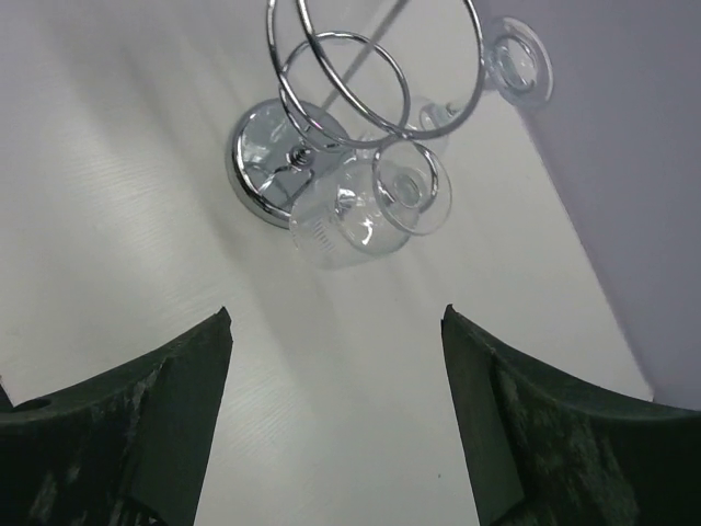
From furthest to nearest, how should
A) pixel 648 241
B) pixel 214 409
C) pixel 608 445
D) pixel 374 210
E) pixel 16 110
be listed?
pixel 648 241, pixel 16 110, pixel 374 210, pixel 214 409, pixel 608 445

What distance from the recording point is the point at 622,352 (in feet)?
2.20

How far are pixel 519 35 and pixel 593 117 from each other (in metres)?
0.36

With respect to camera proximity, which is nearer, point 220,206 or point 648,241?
point 220,206

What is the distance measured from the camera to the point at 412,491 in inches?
18.37

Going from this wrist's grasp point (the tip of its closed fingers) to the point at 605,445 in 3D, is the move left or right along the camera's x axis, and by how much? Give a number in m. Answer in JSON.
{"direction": "right", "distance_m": 0.037}

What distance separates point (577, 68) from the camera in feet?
1.92

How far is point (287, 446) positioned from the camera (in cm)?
41.7

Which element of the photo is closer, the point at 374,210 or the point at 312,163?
the point at 374,210

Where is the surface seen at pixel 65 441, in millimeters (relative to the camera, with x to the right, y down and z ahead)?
(-43, 26, 64)

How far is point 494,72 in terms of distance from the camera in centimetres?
29.5

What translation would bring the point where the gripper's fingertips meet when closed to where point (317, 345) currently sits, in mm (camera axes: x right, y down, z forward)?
(-32, 64, 299)

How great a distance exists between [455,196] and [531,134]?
20.4cm

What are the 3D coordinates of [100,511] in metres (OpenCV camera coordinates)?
(-0.043, 0.042, 0.073)

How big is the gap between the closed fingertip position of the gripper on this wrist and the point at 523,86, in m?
0.25

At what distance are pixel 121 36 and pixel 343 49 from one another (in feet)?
0.81

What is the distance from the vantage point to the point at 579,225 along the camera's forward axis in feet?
2.21

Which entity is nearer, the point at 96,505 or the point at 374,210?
the point at 96,505

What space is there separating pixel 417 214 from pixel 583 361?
0.51 m

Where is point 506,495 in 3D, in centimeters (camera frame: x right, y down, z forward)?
(3.1, 4.7, 8.8)

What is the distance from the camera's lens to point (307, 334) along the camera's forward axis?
0.45 meters

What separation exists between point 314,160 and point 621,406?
16.68 inches

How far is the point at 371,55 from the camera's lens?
552 mm

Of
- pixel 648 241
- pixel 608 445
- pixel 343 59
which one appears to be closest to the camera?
pixel 608 445

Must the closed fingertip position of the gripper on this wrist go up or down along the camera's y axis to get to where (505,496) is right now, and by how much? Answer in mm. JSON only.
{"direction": "down", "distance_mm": 28}

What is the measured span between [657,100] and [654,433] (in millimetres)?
631

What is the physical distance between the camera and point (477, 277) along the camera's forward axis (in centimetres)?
56.2
